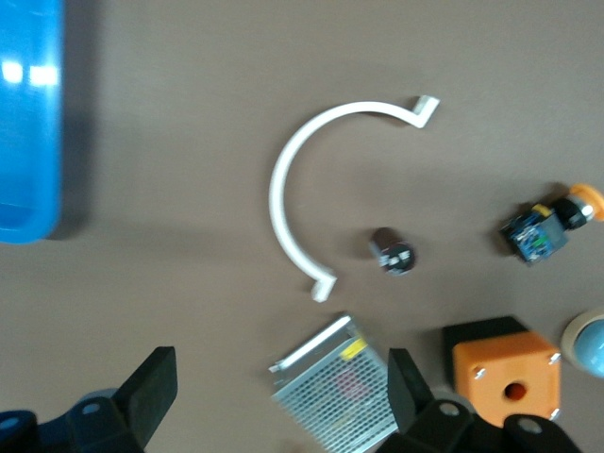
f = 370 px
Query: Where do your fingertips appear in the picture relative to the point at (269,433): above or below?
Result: In the picture, the fingertips are above the point at (269,433).
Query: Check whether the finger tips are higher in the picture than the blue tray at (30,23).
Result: No.
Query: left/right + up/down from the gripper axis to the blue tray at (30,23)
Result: The sideways and vertical offset from the gripper's axis to the blue tray at (30,23) is 20 cm left and 21 cm up.
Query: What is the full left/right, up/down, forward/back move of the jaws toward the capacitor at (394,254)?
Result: The capacitor at (394,254) is 8 cm right, 3 cm up and 13 cm forward.
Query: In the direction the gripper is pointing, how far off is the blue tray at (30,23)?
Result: Still 14 cm.
